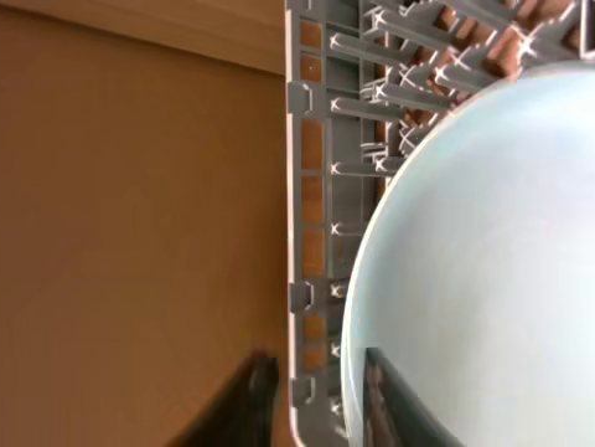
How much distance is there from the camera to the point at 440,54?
1.056 feet

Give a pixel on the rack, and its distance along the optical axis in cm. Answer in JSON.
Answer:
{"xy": [312, 186], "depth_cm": 39.1}

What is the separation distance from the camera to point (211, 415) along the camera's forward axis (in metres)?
0.063

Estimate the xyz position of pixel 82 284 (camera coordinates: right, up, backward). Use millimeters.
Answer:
(-224, -64, -430)

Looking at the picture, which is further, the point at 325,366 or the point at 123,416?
the point at 123,416

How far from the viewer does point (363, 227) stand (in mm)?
408

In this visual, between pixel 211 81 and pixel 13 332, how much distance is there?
33.9 cm

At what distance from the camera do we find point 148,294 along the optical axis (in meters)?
0.463

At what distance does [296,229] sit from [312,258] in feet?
0.117

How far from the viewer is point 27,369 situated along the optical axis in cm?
40.7

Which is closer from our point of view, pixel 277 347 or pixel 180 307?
pixel 180 307

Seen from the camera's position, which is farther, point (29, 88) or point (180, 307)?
point (180, 307)

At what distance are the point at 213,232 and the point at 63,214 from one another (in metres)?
0.158

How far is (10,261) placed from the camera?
0.399 metres

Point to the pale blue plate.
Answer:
(542, 247)

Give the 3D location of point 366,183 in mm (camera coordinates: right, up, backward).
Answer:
(71, 41, -411)

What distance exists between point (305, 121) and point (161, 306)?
10.50 inches

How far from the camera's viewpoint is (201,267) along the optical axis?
0.492 meters

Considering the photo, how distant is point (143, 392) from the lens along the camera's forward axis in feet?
1.515
